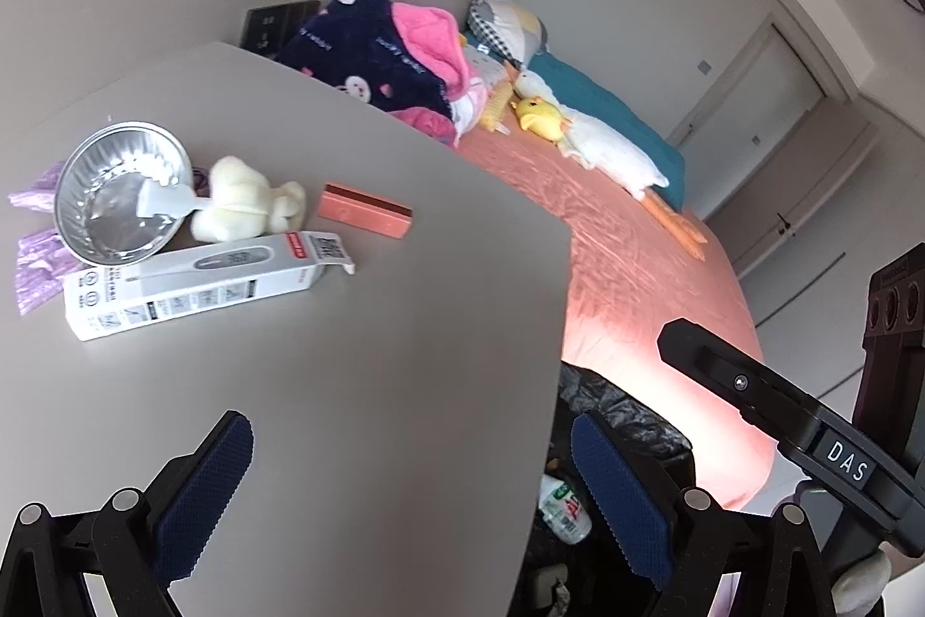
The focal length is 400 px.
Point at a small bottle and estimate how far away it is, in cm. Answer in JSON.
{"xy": [564, 512], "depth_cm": 50.4}
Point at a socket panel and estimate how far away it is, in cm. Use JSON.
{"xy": [278, 25], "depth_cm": 43.9}
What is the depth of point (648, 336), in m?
0.91
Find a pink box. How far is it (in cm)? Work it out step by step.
Location: (365, 219)
Endpoints: (320, 197), (411, 225)
Size in the image = sqrt((411 - 320)^2 + (225 - 197)^2) = 95 px
Actual size: about 6.6 cm
Depth = focal length * actual size / size in the image = 400 * 6.6 / 95 = 27.8 cm
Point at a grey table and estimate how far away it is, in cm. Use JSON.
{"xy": [349, 304], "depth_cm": 23.9}
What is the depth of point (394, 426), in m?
0.21
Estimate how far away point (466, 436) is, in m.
0.22
